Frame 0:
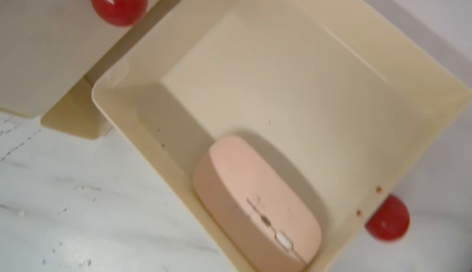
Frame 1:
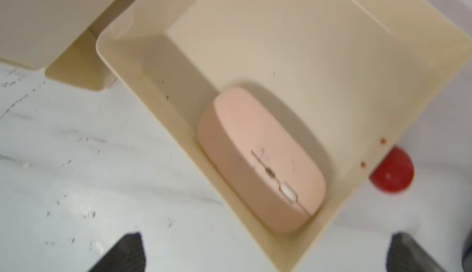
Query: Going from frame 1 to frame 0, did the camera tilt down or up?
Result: up
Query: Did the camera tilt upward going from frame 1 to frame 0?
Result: yes
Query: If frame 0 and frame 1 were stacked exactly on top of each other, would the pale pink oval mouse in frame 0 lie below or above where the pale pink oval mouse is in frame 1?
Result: below
